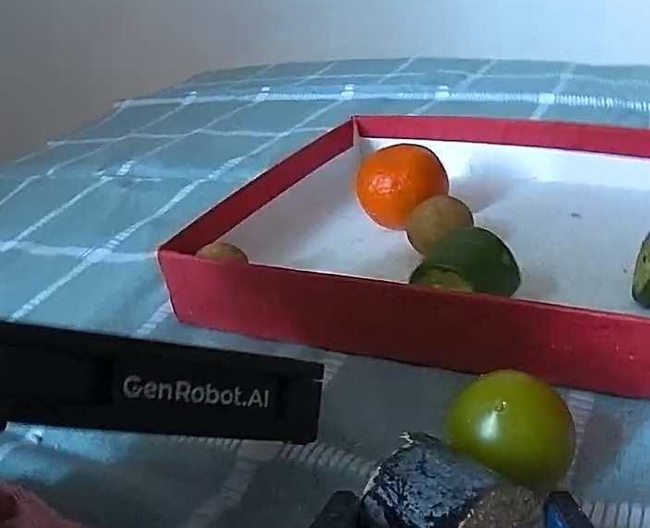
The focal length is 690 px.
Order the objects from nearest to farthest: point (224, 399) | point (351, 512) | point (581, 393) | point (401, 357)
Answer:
point (351, 512) < point (224, 399) < point (581, 393) < point (401, 357)

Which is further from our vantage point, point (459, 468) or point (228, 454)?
point (228, 454)

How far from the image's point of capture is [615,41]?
2.854ft

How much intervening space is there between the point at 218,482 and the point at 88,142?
498 millimetres

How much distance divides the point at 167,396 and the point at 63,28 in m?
1.080

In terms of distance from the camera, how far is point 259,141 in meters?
0.524

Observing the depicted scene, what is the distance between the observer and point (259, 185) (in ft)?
1.097

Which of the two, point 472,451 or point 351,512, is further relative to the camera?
point 472,451

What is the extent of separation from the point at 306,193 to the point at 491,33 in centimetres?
65.8

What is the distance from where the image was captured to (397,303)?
0.224m

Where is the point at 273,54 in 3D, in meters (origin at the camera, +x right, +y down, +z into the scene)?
(-0.083, -0.311, 0.997)

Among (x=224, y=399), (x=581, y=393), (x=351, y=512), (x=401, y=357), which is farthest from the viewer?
(x=401, y=357)

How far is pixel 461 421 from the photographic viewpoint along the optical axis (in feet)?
0.518

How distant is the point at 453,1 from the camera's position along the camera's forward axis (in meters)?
0.905

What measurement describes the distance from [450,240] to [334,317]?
0.051 meters

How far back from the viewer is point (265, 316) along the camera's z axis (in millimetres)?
259

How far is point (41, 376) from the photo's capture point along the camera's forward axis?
12.3cm

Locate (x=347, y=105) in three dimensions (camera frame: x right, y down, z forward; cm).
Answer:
(1.7, -13.7, 58.8)

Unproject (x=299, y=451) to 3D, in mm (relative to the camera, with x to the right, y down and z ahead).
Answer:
(-9, 57, 205)

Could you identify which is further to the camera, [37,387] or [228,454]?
[228,454]

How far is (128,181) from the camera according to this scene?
1.585 ft

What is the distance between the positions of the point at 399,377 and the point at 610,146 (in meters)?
0.199

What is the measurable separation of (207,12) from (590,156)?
2.575 ft
